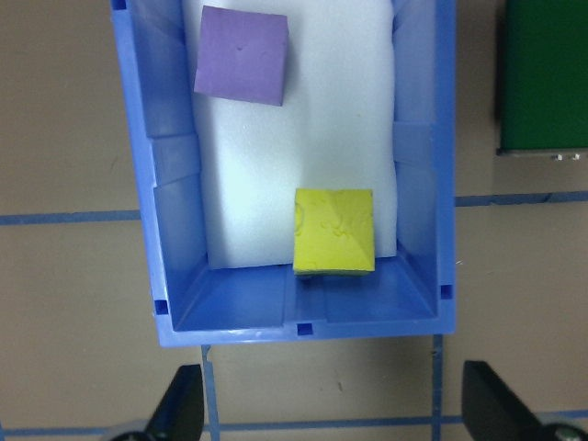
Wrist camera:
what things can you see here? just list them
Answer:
blue bin, white liner, purple block, yellow block, green object, dark gripper tips
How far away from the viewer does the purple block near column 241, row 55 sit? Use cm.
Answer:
29.7cm.
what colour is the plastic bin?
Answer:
the bin is blue.
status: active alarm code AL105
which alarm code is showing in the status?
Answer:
the alarm code is AL105.
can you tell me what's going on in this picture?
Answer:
it's a view from above of a blue plastic bin with a white liner, holding a purple block and a yellow block, on a tan tiled surface with blue lines.
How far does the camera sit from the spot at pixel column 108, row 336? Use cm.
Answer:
44.6cm.
